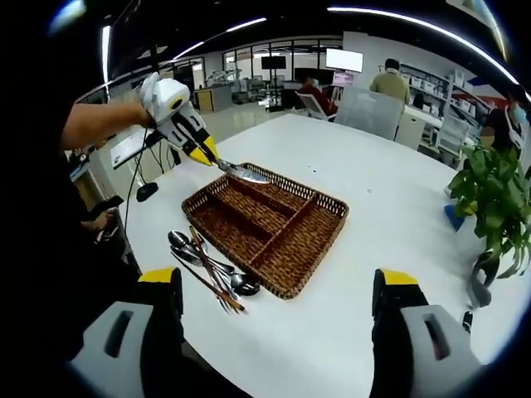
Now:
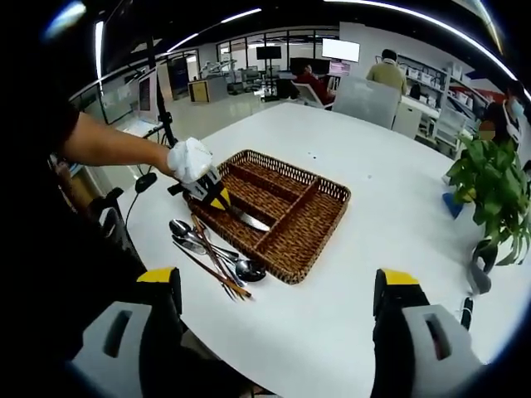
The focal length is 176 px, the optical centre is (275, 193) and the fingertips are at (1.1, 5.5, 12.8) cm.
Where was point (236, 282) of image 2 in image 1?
[231, 295]
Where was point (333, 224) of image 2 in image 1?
[330, 240]
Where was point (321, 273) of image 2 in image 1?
[317, 288]
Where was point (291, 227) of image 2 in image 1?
[288, 242]
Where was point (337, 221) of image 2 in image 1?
[333, 238]
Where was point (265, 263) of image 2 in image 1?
[259, 278]
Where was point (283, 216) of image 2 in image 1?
[279, 231]
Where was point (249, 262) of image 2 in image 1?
[244, 276]
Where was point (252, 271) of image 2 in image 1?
[246, 286]
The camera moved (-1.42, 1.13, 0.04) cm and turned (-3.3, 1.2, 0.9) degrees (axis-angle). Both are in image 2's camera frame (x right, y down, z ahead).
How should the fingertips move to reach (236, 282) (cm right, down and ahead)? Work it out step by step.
In image 1: (231, 295)
Lens distortion: too large to triangulate
Depth: about 29.2 cm
Right of the camera: about -7.3 cm
Down from the camera: about 16.6 cm
Offset = (right, down, depth) - fingertips = (-7.3, 16.6, 29.2) - (1.1, 5.5, 12.8) = (-8.4, 11.1, 16.4) cm
If I closed now, would that point be between the fingertips? no
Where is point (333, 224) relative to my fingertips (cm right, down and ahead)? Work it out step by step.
In image 1: (330, 240)
Lens distortion: small
With the camera's turn undone = (330, 240) rotated by (3.3, -1.2, -0.9) degrees = (326, 228)
Parallax in x = 326 - 333 = -7 px, too small to triangulate
Depth: about 32.5 cm
Right of the camera: about 11.3 cm
Down from the camera: about 6.0 cm
Offset = (right, down, depth) - fingertips = (11.3, 6.0, 32.5) - (1.1, 5.5, 12.8) = (10.2, 0.5, 19.7) cm
If I closed now, would that point be between the fingertips? no
